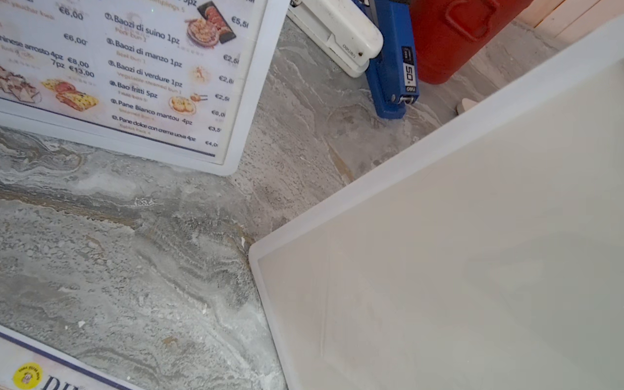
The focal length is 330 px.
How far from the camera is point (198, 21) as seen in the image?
0.171 meters

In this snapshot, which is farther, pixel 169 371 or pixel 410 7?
pixel 410 7

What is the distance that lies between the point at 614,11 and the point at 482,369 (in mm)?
666

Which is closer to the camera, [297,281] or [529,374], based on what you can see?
[529,374]

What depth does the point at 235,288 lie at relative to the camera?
0.228m

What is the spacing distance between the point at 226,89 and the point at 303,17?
0.165m

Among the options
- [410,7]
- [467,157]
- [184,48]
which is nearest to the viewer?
[467,157]

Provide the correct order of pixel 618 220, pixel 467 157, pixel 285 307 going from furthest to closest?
pixel 285 307
pixel 467 157
pixel 618 220

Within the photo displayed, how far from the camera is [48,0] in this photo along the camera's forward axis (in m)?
0.158

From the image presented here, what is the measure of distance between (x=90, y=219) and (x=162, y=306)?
0.228 feet

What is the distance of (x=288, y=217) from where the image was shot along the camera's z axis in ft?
0.866

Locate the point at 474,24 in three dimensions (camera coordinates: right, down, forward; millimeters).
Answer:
(146, -142, 322)

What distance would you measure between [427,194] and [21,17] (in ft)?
0.663

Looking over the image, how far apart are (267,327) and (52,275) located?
0.136m

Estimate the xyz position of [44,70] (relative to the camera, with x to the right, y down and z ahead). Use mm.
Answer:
(-144, -62, 182)

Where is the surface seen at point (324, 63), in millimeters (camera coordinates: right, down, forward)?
(11, -116, 333)

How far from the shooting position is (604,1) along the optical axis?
0.534 meters

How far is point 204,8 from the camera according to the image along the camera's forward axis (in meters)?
0.167

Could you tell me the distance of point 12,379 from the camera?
165 mm

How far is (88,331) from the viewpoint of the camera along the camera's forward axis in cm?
18.6

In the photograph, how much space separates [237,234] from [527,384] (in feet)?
0.621

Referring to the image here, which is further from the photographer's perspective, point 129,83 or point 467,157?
point 129,83

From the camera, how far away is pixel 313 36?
33.1cm
